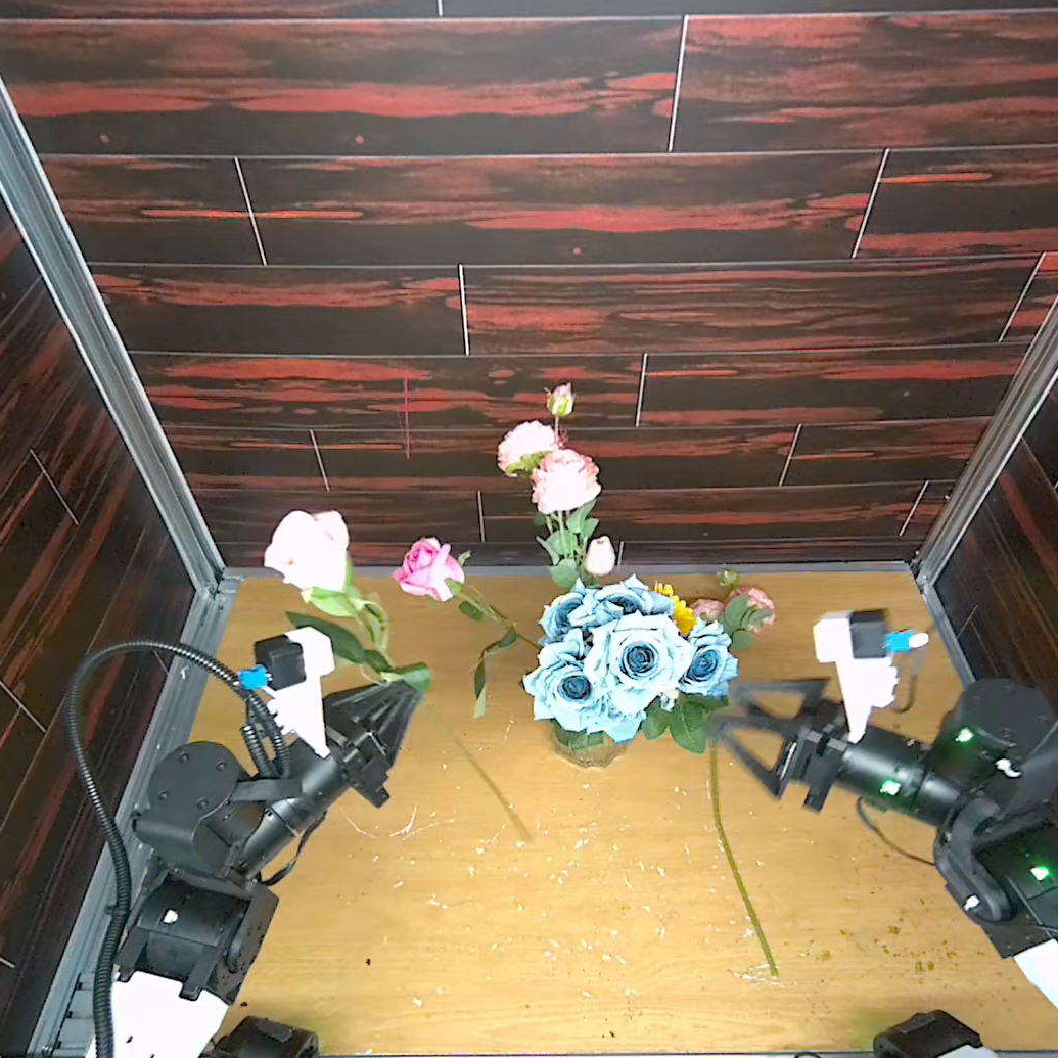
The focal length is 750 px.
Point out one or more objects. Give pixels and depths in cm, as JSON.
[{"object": "pale pink flower stem", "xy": [743, 612], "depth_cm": 108.6}]
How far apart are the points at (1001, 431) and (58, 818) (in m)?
1.305
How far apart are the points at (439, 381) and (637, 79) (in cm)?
39.1
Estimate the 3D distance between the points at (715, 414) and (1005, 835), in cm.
65.6
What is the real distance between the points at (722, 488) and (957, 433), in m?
0.328
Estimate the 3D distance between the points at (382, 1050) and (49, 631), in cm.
60.0
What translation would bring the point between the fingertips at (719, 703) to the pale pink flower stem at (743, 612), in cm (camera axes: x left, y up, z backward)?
-15.2, 9.4, -46.5
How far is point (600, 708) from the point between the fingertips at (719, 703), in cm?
10.4
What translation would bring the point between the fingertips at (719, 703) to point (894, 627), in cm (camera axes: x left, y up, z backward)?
-10.9, 6.2, 7.7
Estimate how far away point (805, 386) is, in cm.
97.9
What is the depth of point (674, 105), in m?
0.742
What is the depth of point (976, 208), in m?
0.822
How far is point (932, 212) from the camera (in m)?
0.825
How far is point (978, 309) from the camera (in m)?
0.915
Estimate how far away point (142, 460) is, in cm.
105.7
